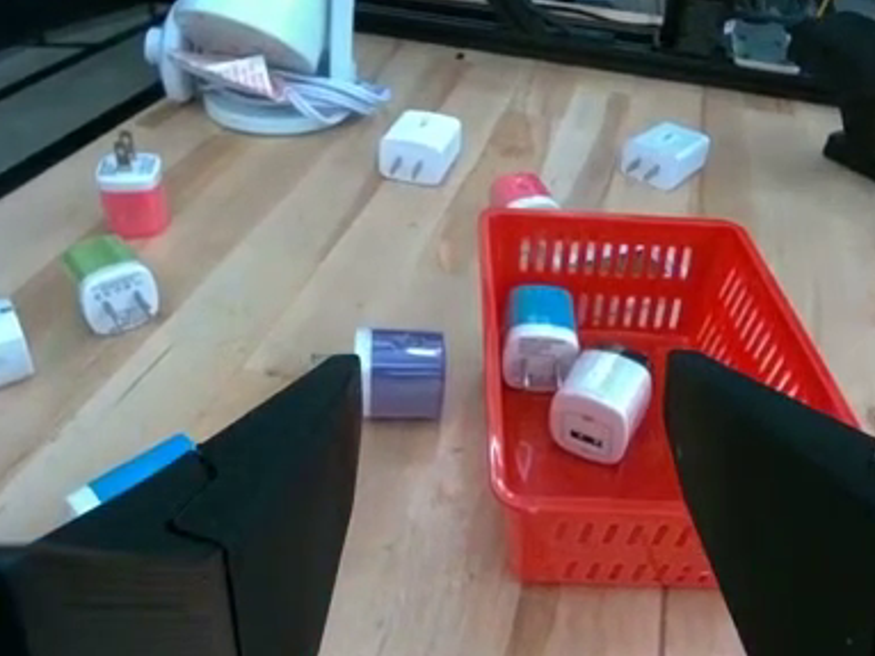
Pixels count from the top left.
<question>Would a gripper entering from the right border of the photo reach the red basket at pixel 663,275 sooner than one entering from the left border?
(1) yes (2) no</question>
<answer>1</answer>
<question>After spinning the image half a turn, is the red basket at pixel 663,275 on the left-hand side?
(1) no (2) yes</question>
<answer>2</answer>
